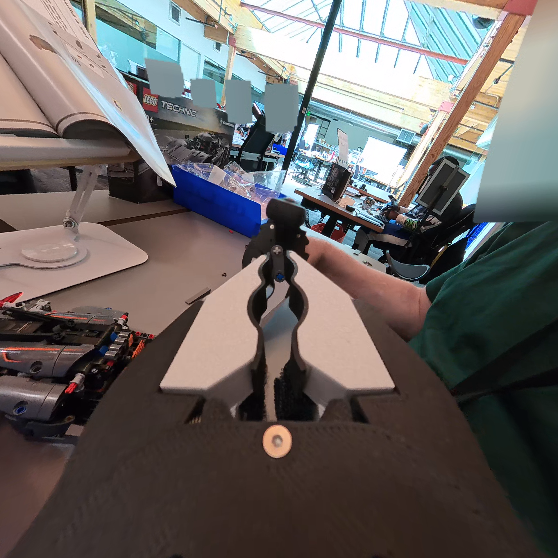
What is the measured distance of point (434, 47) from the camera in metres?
4.357

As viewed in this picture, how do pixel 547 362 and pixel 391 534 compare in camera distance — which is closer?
pixel 391 534

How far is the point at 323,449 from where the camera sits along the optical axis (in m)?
0.048

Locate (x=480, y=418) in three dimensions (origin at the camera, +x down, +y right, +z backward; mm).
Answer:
(125, 181, -210)

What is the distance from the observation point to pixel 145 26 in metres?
4.931

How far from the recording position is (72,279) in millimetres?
334

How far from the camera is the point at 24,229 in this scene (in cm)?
39.2

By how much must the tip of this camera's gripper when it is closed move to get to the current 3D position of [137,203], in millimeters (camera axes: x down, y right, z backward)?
(-181, -367, -457)

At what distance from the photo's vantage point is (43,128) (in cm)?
24.4

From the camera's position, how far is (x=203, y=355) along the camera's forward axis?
72mm

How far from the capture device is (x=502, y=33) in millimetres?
2720

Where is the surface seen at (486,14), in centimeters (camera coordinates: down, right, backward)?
(-316.3, 248.5, -280.1)

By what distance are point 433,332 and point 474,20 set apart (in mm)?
4934

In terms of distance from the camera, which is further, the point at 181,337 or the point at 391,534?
the point at 181,337

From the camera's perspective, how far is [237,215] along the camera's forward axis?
63.0 centimetres

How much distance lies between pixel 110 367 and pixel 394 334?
0.846 ft

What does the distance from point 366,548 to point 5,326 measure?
0.301 meters

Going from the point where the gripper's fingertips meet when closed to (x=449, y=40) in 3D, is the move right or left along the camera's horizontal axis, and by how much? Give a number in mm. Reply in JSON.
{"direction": "right", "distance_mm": 2988}

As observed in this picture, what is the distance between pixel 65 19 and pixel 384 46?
671.4 centimetres

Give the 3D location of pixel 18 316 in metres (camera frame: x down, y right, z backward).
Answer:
(0.034, -0.236, -0.212)

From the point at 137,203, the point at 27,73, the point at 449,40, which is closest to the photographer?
the point at 27,73

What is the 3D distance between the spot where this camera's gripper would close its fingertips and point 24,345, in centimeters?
22.5

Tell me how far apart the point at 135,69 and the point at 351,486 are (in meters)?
5.300

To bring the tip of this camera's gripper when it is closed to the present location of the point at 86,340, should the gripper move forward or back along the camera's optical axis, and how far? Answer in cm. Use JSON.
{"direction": "forward", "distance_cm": 5.4}

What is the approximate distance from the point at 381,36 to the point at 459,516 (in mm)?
7115

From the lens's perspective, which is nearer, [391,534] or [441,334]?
[391,534]

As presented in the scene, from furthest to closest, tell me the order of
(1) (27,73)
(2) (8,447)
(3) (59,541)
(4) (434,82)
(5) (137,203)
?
1. (4) (434,82)
2. (5) (137,203)
3. (1) (27,73)
4. (2) (8,447)
5. (3) (59,541)
